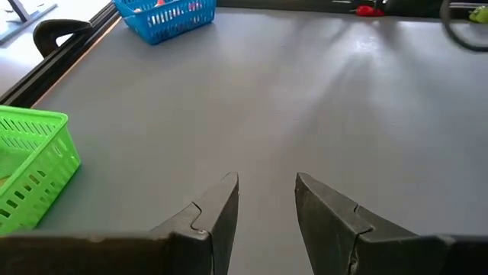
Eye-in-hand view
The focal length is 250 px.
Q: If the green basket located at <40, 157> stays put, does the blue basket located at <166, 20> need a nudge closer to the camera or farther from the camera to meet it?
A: closer
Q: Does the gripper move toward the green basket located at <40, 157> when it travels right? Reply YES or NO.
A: NO
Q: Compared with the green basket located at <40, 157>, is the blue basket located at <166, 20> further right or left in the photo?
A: right
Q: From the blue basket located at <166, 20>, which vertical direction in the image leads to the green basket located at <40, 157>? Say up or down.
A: down
